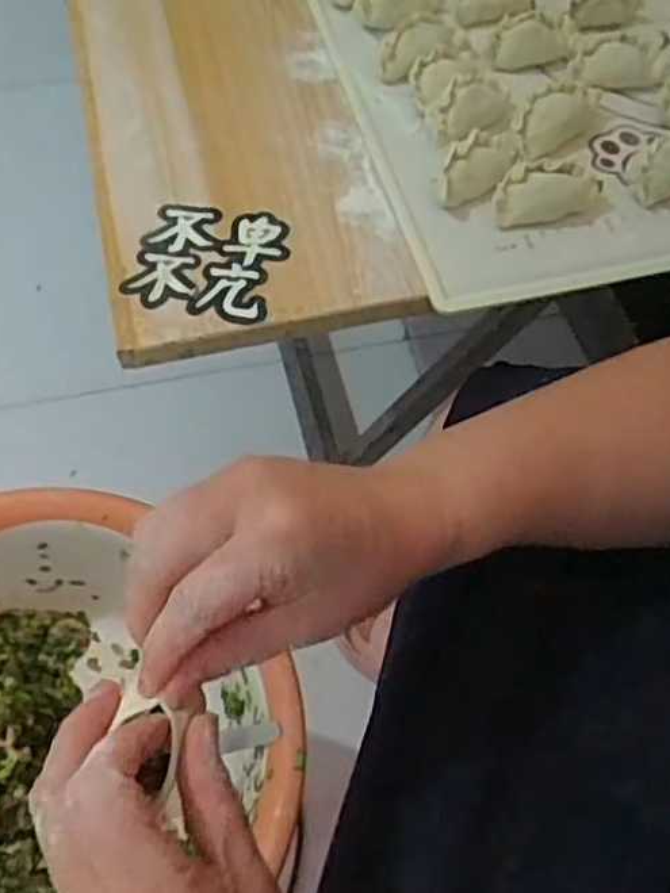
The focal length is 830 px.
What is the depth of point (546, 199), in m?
0.433
